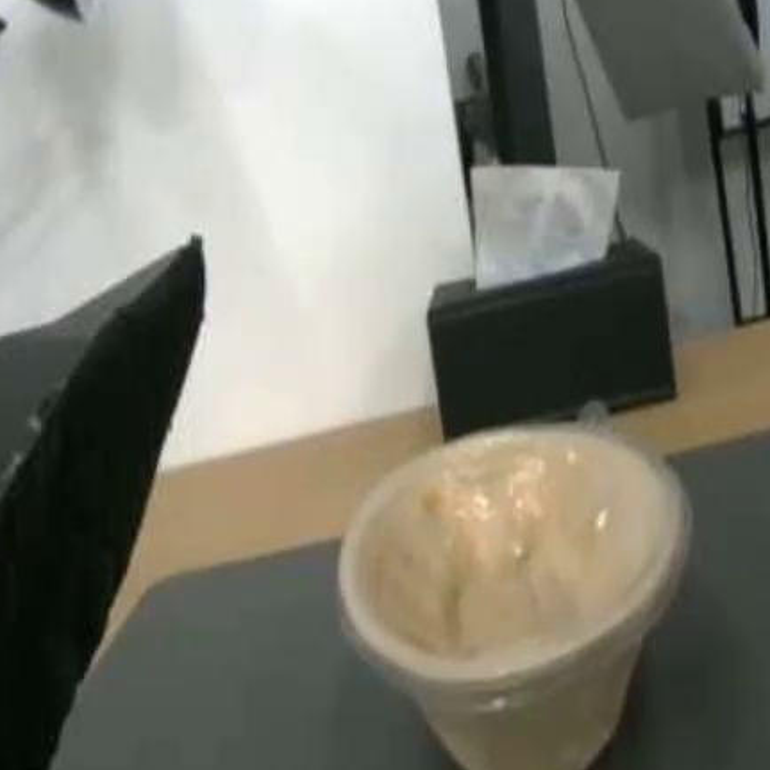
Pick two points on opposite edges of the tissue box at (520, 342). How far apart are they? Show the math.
Physical span ≈ 19.1 cm
Opposite edges: (433, 358), (667, 317)
Span in the image = √((667 - 433)² + (358 - 317)²) = 238 px
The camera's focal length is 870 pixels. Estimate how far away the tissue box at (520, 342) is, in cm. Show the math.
Distance = focal length · physical span / span in the image = 870 · 19.1 / 238 = 69.8 cm
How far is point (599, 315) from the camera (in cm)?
70.1
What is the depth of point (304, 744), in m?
0.408
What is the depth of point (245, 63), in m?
0.844
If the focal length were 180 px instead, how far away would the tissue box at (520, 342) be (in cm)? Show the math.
Distance = focal length · physical span / span in the image = 180 · 19.1 / 238 = 14.4 cm
